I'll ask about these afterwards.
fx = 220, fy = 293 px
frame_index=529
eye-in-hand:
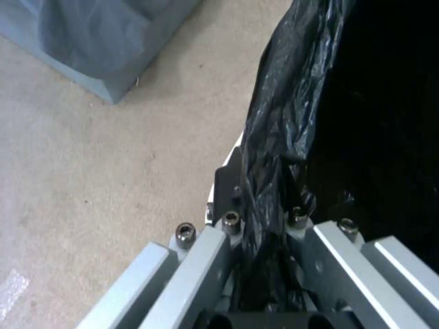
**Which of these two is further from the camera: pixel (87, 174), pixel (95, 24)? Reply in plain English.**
I'd go with pixel (87, 174).

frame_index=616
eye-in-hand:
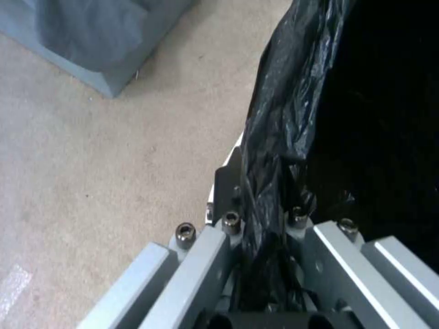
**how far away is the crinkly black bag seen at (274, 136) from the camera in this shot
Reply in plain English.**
Around 107mm.

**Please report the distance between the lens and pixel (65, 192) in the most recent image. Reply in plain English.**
Its depth is about 486mm.

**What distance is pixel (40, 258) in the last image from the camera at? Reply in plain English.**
Looks like 433mm.

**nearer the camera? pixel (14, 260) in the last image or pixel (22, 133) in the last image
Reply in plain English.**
It looks like pixel (14, 260) in the last image is nearer.

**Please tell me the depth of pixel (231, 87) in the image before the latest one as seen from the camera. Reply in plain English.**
Estimated at 594mm.

